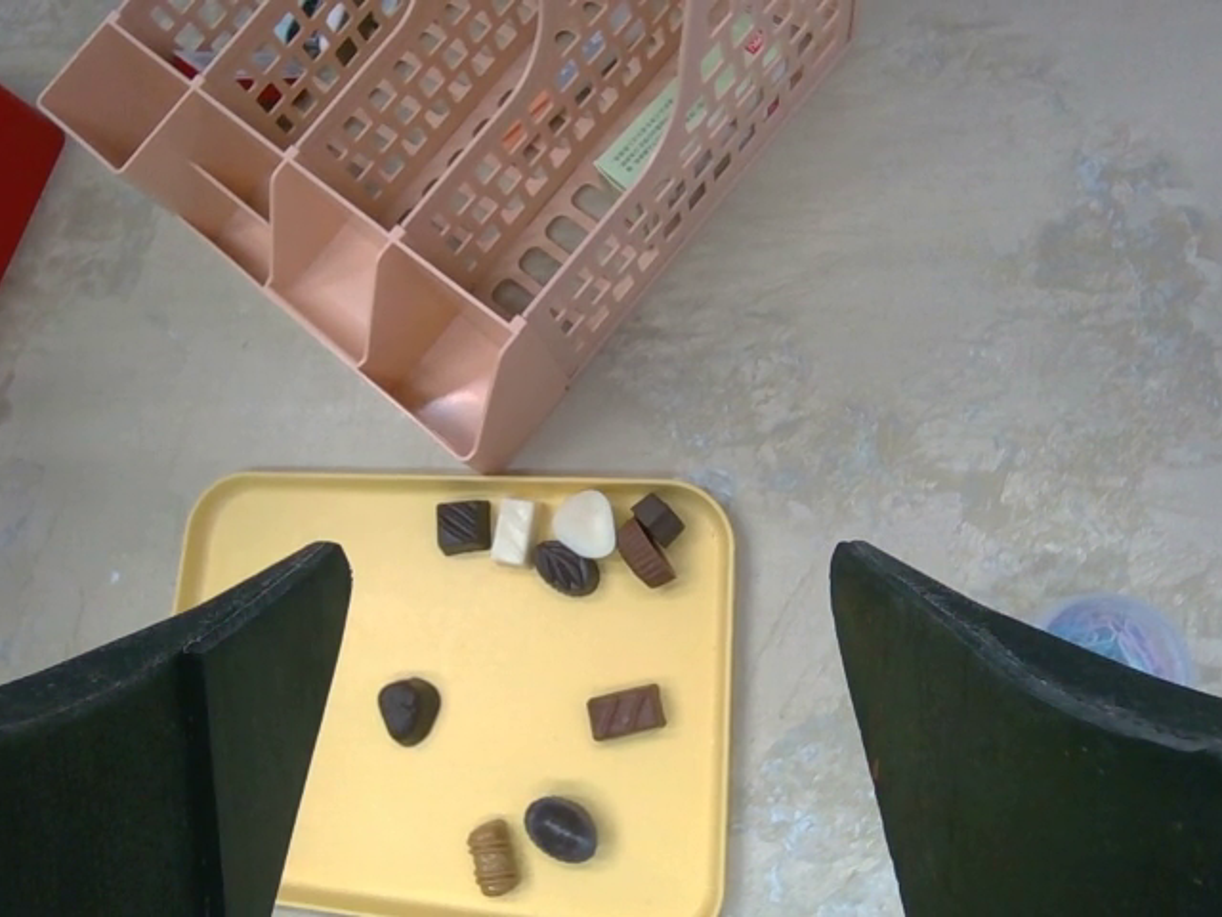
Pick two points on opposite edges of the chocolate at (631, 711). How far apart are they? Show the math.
Physical size ≈ 3.5 cm
Opposite edges: (591, 720), (662, 705)
Apparent size = √((662 − 591)² + (720 − 705)²) = 73 px
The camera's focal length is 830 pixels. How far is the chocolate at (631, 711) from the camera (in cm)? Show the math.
Depth = focal length × physical size ÷ apparent size = 830 × 3.5 ÷ 73 = 39.8 cm
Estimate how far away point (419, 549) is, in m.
0.446
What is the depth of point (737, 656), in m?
0.402
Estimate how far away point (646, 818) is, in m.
0.393
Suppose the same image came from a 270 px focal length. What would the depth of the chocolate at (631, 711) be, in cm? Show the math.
Depth = focal length × physical size ÷ apparent size = 270 × 3.5 ÷ 73 = 12.9 cm
